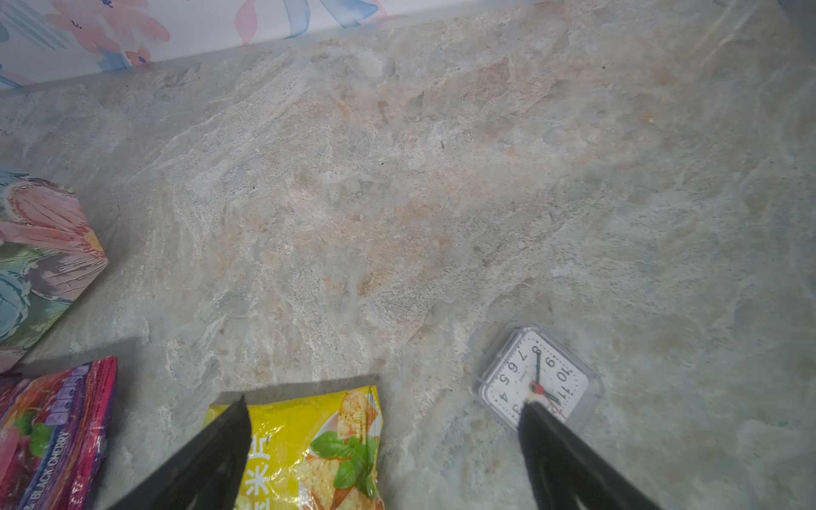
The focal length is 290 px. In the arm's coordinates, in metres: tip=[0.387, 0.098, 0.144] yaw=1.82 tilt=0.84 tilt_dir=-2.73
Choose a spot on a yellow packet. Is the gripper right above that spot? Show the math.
Yellow packet: at (310, 468)
Where the gripper would land: (413, 391)
Error right in the image ≈ -0.069 m
Error up in the image ≈ -0.043 m
Image right, in the arm's axes = (cos(yaw), sin(yaw)) = (cos(1.82), sin(1.82)) = (-0.247, 0.969)
Image up, in the arm's axes = (-sin(yaw), cos(yaw)) = (-0.969, -0.247)
Move = error right × image right + error up × image up = -0.069 × (-0.247, 0.969) + (-0.043) × (-0.969, -0.247) = (0.059, -0.056) m
New position = tip + move = (0.387, 0.098) + (0.059, -0.056) = (0.446, 0.042) m
Distance to move = √(0.059² + (-0.056)²) = 0.081 m
Lined up (within 0.02 m)? 0.081 ≥ 0.02, so no
